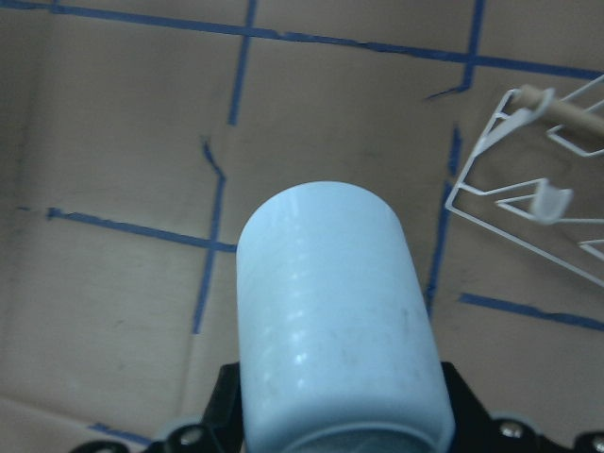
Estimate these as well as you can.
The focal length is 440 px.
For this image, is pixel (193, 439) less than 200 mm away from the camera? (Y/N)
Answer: Y
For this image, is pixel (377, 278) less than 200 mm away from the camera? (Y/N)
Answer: Y
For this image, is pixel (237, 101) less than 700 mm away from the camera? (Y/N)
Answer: Y
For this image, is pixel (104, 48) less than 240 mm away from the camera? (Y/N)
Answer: N
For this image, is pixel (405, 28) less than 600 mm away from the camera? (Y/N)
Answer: Y
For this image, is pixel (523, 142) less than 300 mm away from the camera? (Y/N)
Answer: N
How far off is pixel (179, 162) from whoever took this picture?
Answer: 490 mm
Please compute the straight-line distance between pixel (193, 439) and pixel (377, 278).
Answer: 62 mm
